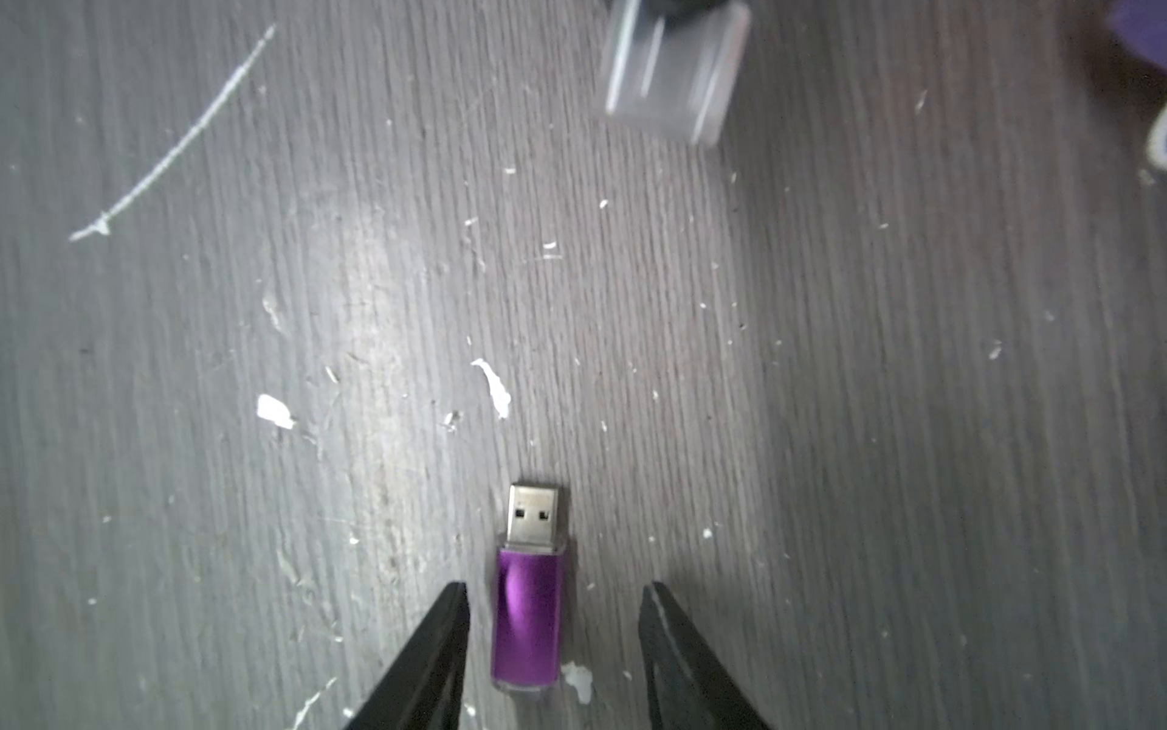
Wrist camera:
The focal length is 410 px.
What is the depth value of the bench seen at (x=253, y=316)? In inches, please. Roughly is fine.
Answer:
4 in
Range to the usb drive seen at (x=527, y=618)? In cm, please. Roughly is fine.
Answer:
10 cm
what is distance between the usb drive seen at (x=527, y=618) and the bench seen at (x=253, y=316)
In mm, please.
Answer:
104 mm
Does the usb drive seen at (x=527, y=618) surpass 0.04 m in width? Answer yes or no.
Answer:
no
